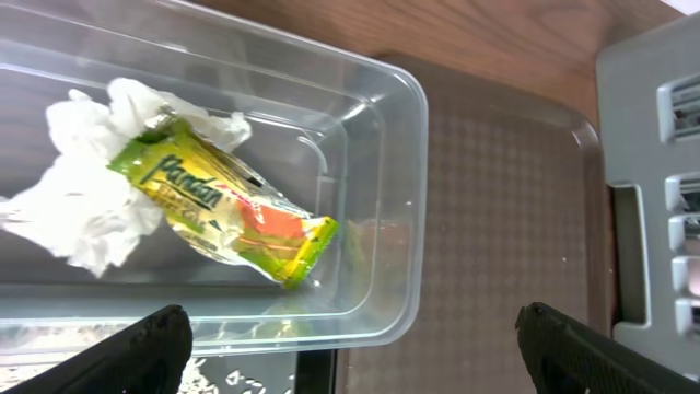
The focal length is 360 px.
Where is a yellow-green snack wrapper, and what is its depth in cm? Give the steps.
Pixel: (224, 203)
Edge pixels: (129, 143), (312, 266)
Span in the image = sqrt((312 - 129)^2 + (266 - 143)^2) = 220 px
Physical span: about 12.6 cm
Depth = focal length * physical span / span in the image = 360 * 12.6 / 220 = 20.6 cm
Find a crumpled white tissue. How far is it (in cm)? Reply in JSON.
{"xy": [88, 197], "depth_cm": 18.1}
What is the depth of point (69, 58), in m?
0.20
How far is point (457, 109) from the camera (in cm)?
32.3
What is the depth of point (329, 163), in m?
0.26
